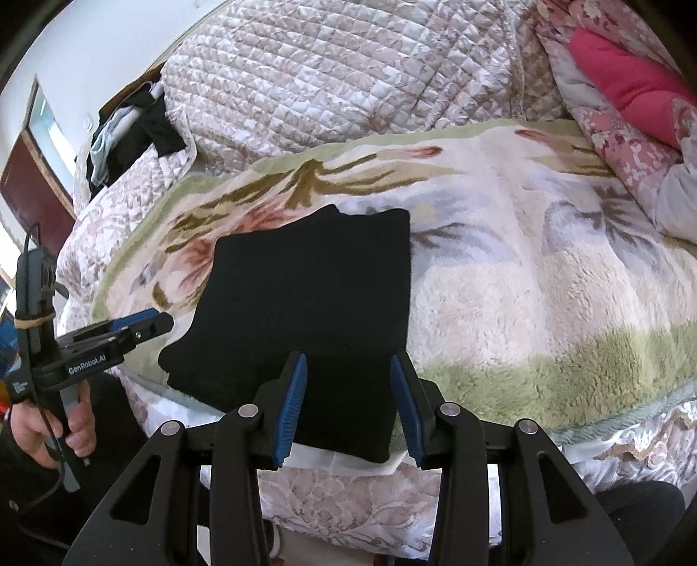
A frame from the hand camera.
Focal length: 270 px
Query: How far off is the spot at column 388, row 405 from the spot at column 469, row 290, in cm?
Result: It's about 10.0 cm.
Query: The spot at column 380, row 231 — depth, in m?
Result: It's about 0.220 m away.
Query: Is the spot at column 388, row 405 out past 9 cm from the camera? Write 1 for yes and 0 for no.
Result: 1
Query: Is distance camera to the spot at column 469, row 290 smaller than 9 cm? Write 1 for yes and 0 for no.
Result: 0
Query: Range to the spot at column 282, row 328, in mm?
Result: Roughly 185 mm from the viewpoint.
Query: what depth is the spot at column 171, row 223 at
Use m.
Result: Close to 0.469 m.
